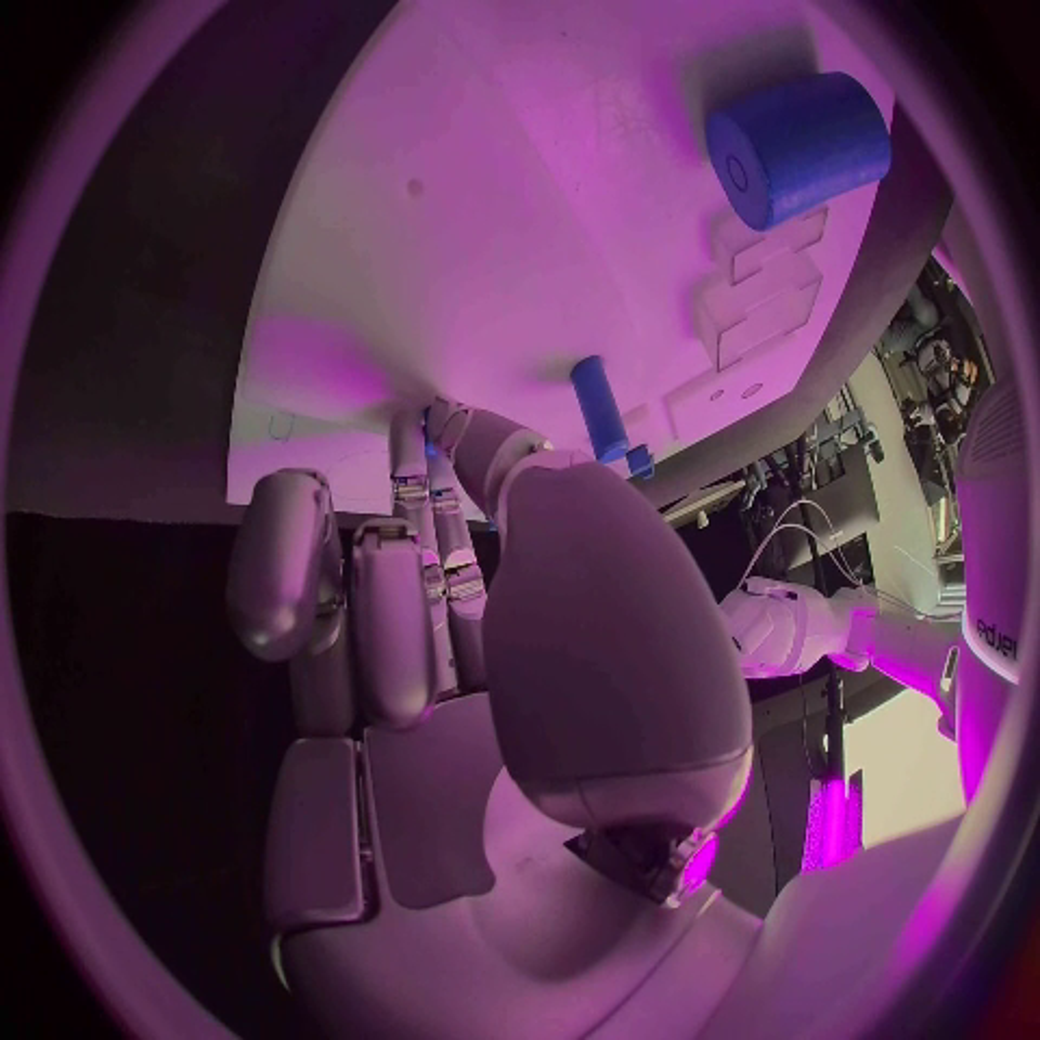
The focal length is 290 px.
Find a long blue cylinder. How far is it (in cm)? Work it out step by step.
Position in the image: (596, 401)
Edges: (584, 360), (615, 457)
Apparent size = sqrt((615 - 584)^2 + (457 - 360)^2) = 102 px
Actual size: about 4.1 cm
Depth = focal length * actual size / apparent size = 290 * 4.1 / 102 = 11.7 cm
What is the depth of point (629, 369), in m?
0.159
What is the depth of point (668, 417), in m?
0.221
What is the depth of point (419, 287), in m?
0.086
